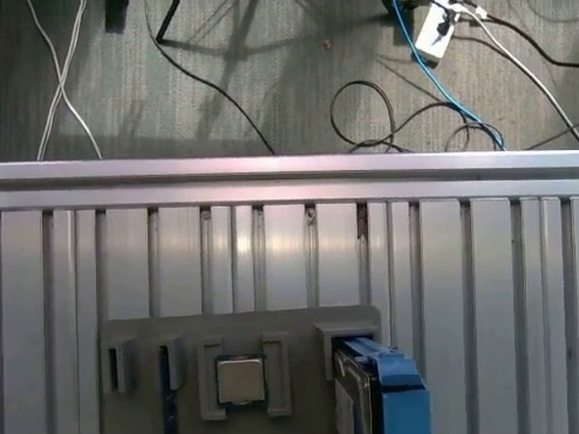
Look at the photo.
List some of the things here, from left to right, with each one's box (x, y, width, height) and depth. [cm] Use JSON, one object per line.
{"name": "white cable", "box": [26, 0, 76, 160], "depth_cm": 120.2}
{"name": "silver computer chip", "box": [216, 355, 50, 50], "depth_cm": 33.1}
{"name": "black cable", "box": [329, 80, 175, 72], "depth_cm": 122.5}
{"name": "white power strip", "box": [416, 0, 45, 63], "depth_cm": 120.3}

